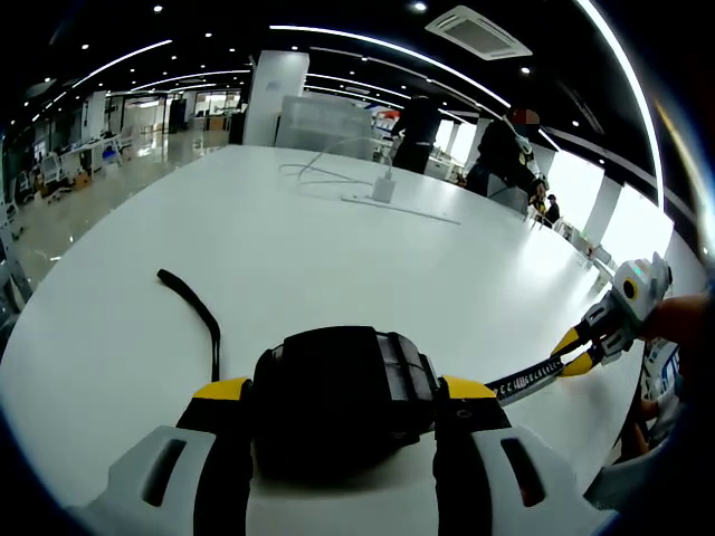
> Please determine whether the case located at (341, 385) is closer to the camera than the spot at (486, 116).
yes
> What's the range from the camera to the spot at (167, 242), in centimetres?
23.6 centimetres
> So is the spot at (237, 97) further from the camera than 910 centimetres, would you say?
no
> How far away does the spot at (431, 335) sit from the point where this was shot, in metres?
0.216 metres
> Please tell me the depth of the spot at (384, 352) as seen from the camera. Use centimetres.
8.2 centimetres
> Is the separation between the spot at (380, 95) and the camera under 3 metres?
no
